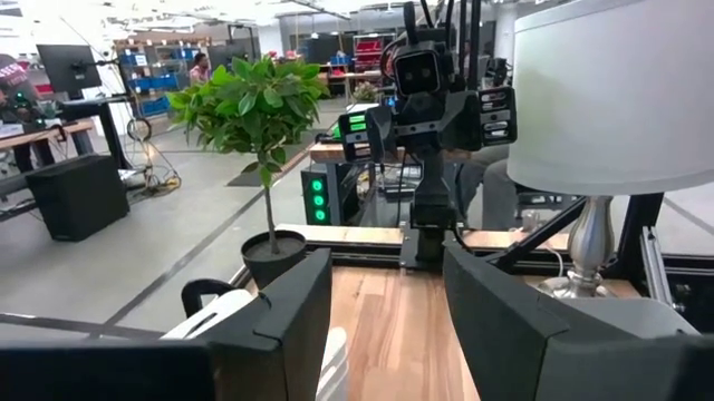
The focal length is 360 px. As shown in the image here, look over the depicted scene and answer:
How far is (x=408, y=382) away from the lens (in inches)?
19.61

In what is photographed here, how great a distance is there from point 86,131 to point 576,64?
4.467 m

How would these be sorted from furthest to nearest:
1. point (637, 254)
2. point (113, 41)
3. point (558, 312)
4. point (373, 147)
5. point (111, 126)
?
point (113, 41)
point (111, 126)
point (637, 254)
point (373, 147)
point (558, 312)

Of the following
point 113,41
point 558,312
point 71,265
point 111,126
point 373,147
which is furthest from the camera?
point 113,41

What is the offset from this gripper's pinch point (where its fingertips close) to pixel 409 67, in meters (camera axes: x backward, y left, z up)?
(-0.307, -0.048, 0.177)

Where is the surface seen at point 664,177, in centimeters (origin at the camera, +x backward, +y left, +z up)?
(-37.0, -31.6, 2.7)

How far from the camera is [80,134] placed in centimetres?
359.4

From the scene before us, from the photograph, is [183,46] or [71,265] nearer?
[71,265]

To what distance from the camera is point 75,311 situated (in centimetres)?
215.3

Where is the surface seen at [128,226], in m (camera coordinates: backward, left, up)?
(-3.309, 2.128, -0.211)

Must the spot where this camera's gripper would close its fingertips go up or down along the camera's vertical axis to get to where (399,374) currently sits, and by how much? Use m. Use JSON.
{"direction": "down", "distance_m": 0.224}

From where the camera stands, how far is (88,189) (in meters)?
3.165

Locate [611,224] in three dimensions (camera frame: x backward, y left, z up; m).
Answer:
(-0.516, -0.364, -0.030)

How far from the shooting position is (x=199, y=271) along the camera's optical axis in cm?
251.5

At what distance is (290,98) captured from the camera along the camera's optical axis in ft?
1.741

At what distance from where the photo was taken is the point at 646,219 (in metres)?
0.628

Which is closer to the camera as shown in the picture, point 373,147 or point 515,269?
point 373,147

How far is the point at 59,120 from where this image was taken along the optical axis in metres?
3.453

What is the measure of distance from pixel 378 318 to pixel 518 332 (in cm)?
58.3

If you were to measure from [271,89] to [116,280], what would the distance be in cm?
258.2

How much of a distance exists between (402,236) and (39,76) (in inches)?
178.72

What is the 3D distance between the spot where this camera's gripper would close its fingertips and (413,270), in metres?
0.650

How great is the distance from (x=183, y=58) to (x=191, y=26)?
461 millimetres

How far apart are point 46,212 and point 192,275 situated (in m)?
1.667

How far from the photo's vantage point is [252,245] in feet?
2.284

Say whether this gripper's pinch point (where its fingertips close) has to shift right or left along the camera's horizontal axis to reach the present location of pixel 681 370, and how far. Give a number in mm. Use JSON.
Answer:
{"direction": "right", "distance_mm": 23}
